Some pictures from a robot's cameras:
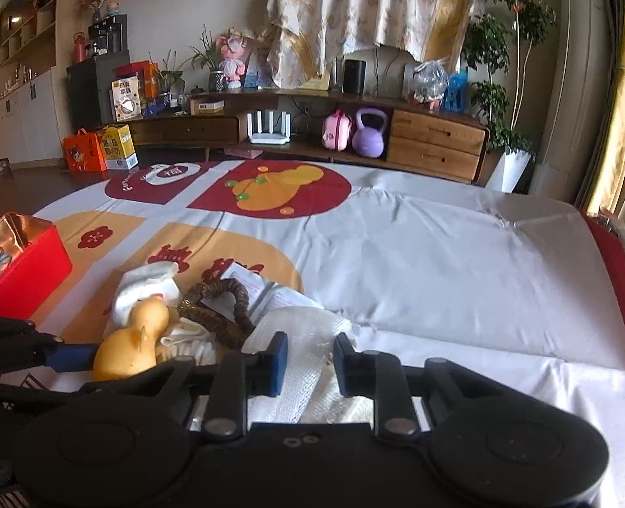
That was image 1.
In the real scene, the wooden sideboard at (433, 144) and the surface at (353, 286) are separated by 141 centimeters, point to point.
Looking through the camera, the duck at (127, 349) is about 16 centimeters away.
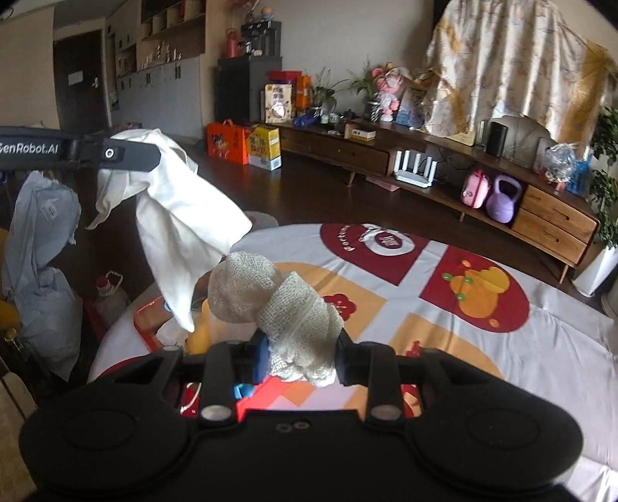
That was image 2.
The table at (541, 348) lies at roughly 35 centimeters from the camera.
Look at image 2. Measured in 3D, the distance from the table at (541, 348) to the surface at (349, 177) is 171 centimeters.
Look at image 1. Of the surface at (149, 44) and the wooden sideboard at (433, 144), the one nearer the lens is the wooden sideboard at (433, 144).
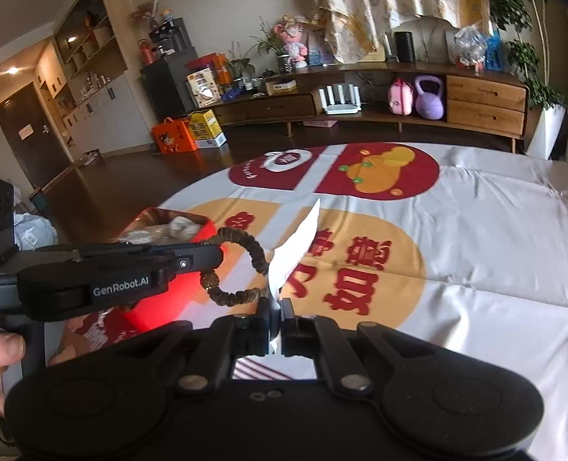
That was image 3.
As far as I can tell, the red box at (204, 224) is 40 centimeters from the camera.
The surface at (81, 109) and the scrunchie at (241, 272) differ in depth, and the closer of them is the scrunchie at (241, 272).
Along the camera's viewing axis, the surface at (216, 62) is 200 centimeters out.
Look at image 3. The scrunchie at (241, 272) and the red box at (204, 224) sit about 9 centimeters from each other.
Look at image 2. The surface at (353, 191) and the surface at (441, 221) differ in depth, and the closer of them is the surface at (441, 221).
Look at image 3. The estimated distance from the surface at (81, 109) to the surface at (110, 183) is 182 centimeters.
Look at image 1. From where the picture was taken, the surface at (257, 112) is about 169 centimeters away.
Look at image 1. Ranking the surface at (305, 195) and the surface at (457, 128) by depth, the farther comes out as the surface at (457, 128).
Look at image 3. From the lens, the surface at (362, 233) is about 38 centimeters away.
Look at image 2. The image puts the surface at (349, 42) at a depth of 163 centimeters.
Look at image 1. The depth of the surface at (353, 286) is 29 centimeters.
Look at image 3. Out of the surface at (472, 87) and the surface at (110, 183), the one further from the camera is the surface at (110, 183).
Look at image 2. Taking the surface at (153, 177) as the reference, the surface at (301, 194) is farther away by 166 centimeters.
